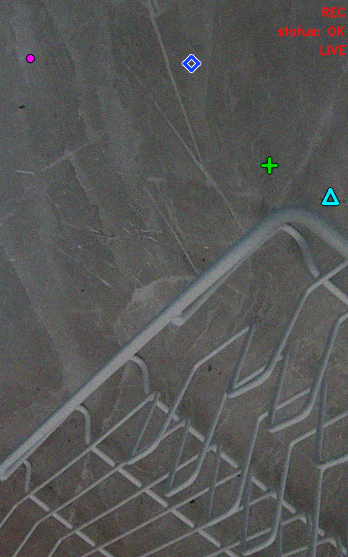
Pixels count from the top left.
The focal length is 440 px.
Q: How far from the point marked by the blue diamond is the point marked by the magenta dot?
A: 8.9 cm
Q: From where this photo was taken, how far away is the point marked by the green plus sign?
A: 22.7 cm
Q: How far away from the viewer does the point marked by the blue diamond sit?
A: 21.3 cm
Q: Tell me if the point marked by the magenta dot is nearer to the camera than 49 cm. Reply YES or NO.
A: YES
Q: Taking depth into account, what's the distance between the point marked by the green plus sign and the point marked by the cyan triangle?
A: 3.5 cm
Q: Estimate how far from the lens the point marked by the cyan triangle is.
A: 22.5 cm
